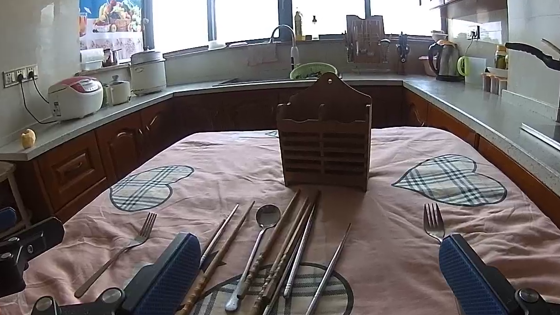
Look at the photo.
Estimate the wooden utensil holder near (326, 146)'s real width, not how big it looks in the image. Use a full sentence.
Side to side, the width of the wooden utensil holder near (326, 146) is about 14.0 centimeters.
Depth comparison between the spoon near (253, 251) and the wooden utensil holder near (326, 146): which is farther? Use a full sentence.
From the camera's viewpoint, the farther of the spoon near (253, 251) and the wooden utensil holder near (326, 146) is the wooden utensil holder.
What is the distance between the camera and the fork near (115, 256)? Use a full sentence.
The fork near (115, 256) lies at roughly 28.8 centimeters from the camera.
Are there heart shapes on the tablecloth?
Yes, plaid hearts.
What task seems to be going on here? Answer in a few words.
Sorting or tidying utensils
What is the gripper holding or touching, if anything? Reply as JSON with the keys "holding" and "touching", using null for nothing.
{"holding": null, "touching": null}
